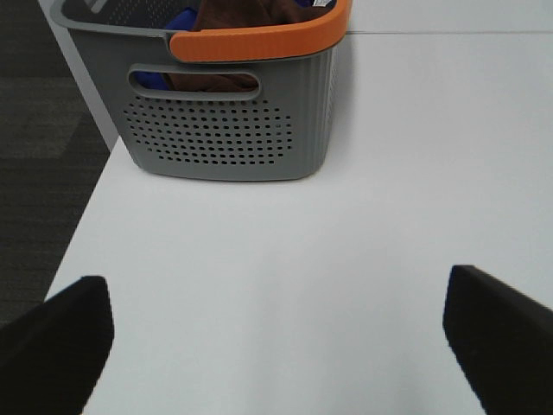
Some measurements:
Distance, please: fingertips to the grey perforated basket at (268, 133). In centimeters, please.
32.2 cm
